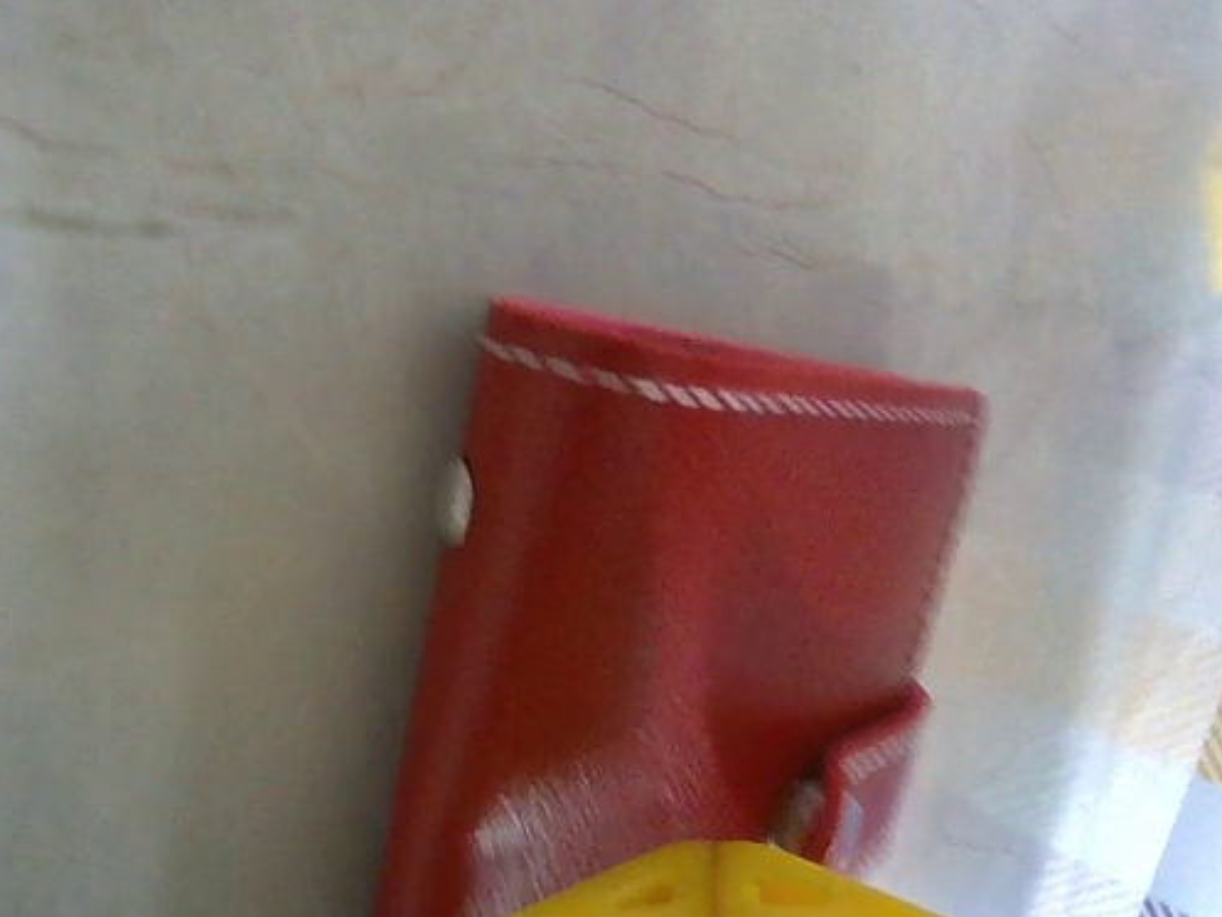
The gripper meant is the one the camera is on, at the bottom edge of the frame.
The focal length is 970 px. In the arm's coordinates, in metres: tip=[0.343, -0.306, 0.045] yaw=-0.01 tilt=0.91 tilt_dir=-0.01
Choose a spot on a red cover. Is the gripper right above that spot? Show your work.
Red cover: pixel (684, 591)
Going straight down, the gripper lands at: (547, 799)
Error right in the picture ≈ 0.001 m
Error up in the picture ≈ 0.033 m
Picture right, in the arm's axes = (cos(yaw), sin(yaw)) = (cos(-0.01), sin(-0.01)) = (1.000, -0.010)
Picture up, in the arm's axes = (-sin(yaw), cos(yaw)) = (0.010, 1.000)
Move = error right × picture right + error up × picture up = 0.001 × (1.000, -0.010) + 0.033 × (0.010, 1.000) = (0.001, 0.033) m
New position = tip + move = (0.343, -0.306) + (0.001, 0.033) = (0.344, -0.273) m
Distance to move = √(0.001² + 0.033²) = 0.033 m
Lined up (within 0.02 m)? 0.033 ≥ 0.02, so no
